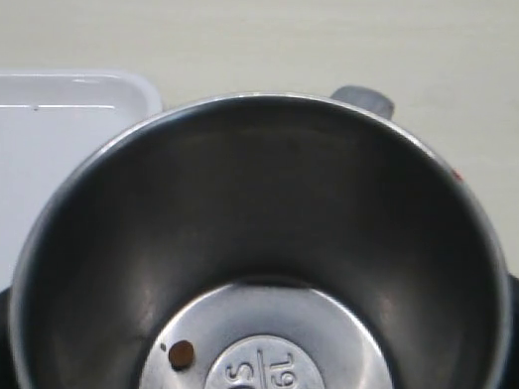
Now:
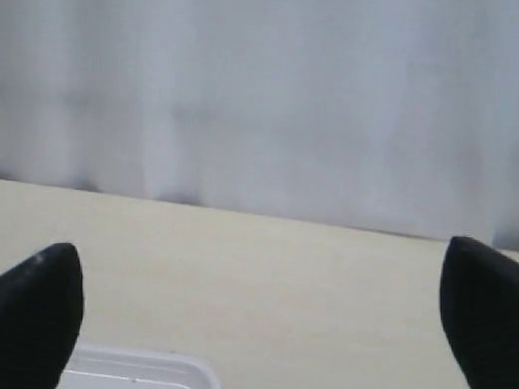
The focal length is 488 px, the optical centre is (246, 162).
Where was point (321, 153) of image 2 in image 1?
out of view
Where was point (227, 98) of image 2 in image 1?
out of view
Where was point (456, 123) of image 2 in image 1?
out of view
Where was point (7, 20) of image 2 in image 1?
out of view
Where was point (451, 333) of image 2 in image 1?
on the gripper
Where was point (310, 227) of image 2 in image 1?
out of view
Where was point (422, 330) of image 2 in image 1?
[459, 30]
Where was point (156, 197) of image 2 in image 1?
out of view
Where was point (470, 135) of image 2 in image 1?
out of view
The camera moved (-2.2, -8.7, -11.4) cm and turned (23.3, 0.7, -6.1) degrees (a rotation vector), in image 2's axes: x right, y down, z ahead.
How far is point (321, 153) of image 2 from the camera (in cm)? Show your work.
Same point in image 1: out of view, so can't triangulate
Estimated depth ≈ 56.4 cm
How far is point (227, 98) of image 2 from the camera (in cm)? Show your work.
Same point in image 1: out of view, so can't triangulate
Estimated depth ≈ 54.8 cm
